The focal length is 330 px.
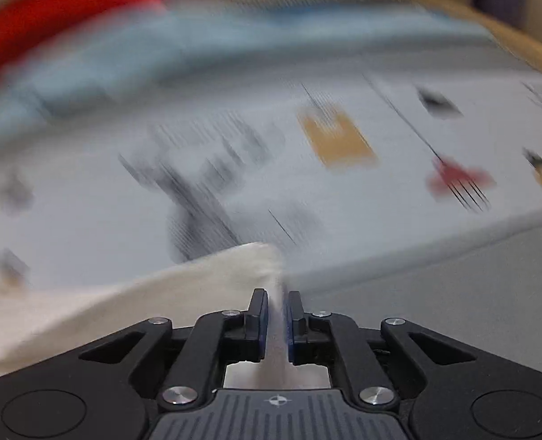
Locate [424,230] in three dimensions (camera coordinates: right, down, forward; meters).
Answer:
(0.129, 0.009, 0.261)

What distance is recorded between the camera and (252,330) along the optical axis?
94 mm

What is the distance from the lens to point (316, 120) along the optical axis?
0.397 metres

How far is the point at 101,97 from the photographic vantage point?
56.5cm

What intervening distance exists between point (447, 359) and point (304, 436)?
0.045 metres

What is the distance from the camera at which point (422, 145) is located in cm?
34.3

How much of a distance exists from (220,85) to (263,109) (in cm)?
12.5

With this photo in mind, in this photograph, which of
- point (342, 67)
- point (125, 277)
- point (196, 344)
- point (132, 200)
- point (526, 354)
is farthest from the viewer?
point (342, 67)

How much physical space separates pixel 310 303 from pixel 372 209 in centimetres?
10.7

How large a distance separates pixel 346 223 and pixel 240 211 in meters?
0.095

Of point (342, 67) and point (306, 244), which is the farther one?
point (342, 67)

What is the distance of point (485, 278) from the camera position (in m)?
0.219

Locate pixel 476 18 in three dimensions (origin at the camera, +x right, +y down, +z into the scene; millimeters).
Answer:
(553, -548, 662)

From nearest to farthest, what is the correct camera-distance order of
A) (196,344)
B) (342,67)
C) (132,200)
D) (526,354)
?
(196,344) → (526,354) → (132,200) → (342,67)

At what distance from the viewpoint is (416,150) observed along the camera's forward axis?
33.8cm

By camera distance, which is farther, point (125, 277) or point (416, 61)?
point (416, 61)

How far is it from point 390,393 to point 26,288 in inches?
13.43

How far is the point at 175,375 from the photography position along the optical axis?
6.4cm

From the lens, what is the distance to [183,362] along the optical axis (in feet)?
0.226

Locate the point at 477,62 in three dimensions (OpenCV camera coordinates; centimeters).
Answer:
(41.0, -31.5, 52.1)

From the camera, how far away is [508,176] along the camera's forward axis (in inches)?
11.55

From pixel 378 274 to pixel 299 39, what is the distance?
0.517 m

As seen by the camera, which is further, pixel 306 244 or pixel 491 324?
pixel 306 244
